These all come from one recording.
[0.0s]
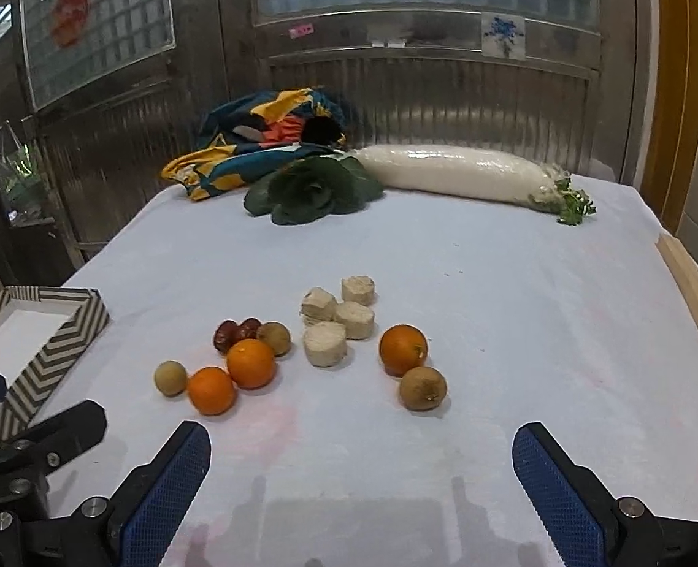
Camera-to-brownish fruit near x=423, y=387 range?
Approx. 0.213 metres.
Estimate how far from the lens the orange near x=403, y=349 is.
Approx. 0.236 metres.
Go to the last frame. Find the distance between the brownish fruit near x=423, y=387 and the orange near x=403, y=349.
Approx. 0.031 metres.
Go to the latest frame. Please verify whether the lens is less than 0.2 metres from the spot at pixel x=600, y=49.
No.
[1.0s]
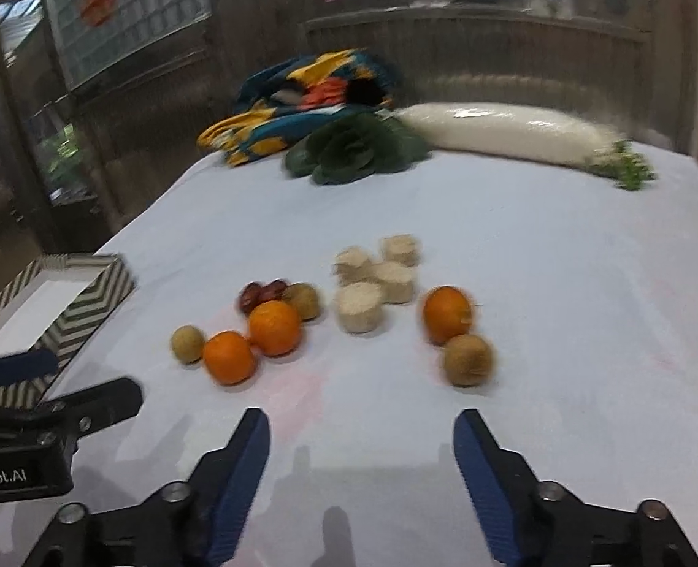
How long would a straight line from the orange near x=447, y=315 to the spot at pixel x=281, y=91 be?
Approx. 0.596 metres.
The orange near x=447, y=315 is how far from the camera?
Approx. 0.201 metres.
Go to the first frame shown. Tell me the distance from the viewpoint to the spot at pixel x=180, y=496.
Approx. 0.083 metres.
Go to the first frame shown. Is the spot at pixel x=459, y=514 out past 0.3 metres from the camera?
No.
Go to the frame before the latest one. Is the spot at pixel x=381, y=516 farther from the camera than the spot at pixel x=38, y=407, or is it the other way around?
The spot at pixel x=38, y=407.
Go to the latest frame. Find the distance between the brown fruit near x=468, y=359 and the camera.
Approx. 0.178 metres.
